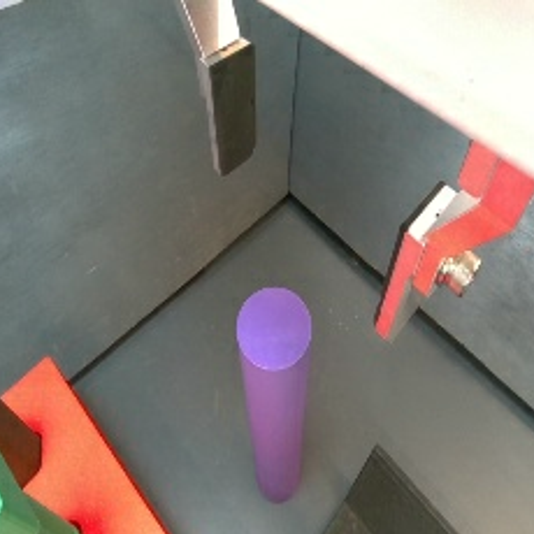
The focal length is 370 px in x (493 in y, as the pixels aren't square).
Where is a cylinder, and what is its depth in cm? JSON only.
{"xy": [275, 328], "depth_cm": 15.6}
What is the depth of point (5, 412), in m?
0.20
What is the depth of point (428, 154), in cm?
33.3
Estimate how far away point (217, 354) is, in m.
0.32
